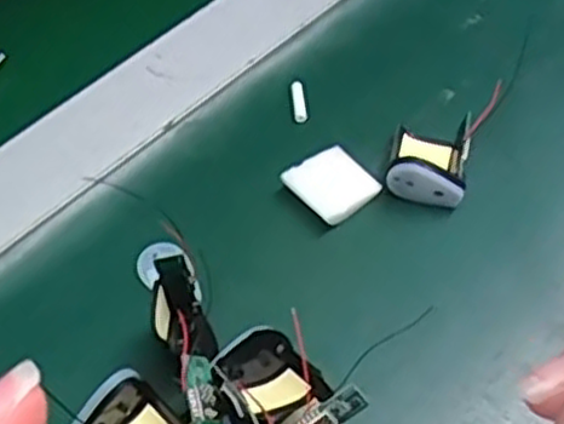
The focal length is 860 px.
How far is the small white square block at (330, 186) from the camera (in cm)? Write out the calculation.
Opposite edges: (303, 160), (358, 210)
Real size ≈ 3.5 cm
Size in pixels = √((358 - 303)² + (210 - 160)²) = 74 px
Distance from the camera = focal length × real size / size in pixels = 860 × 3.5 / 74 = 40.7 cm
